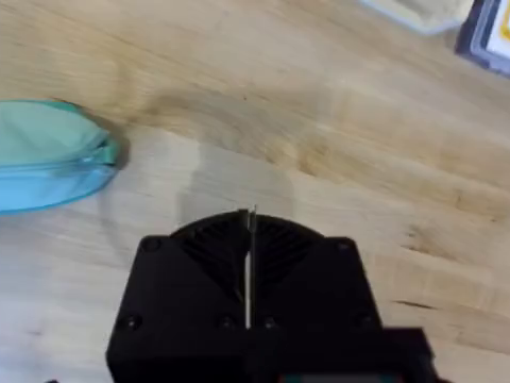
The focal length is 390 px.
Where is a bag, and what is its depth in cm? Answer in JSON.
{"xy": [0, 160], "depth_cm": 24.7}
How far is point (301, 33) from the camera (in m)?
0.36
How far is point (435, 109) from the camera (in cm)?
40.4
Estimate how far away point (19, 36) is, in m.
0.32
